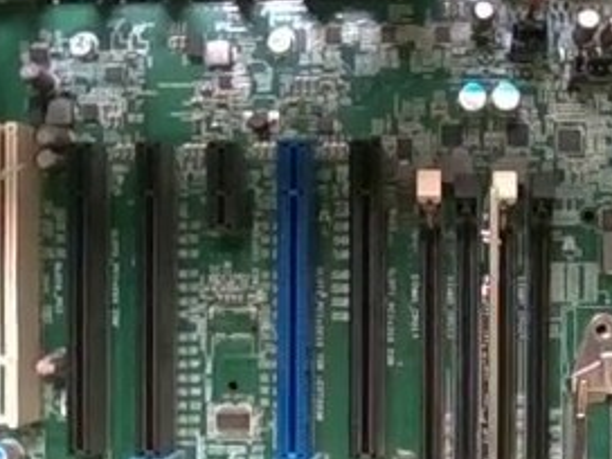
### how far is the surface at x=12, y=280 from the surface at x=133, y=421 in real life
Just about 0.053 meters.

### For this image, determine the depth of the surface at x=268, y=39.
Roughly 0.266 meters.

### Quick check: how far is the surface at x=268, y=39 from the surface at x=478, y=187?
About 0.078 meters, straight-line.

